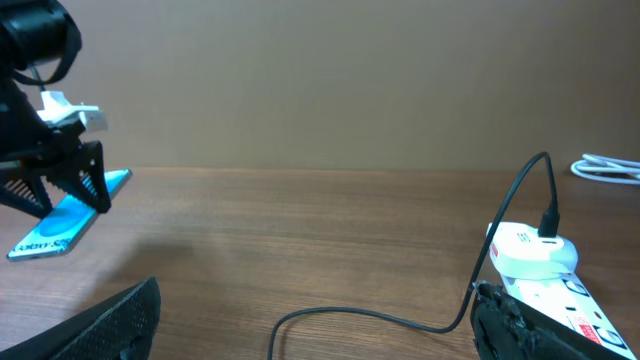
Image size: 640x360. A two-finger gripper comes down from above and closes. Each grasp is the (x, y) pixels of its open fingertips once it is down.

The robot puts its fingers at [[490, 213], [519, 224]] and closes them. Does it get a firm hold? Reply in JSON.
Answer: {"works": true}

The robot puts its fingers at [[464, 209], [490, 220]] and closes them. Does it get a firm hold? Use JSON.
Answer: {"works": false, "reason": "finger_hits_object"}

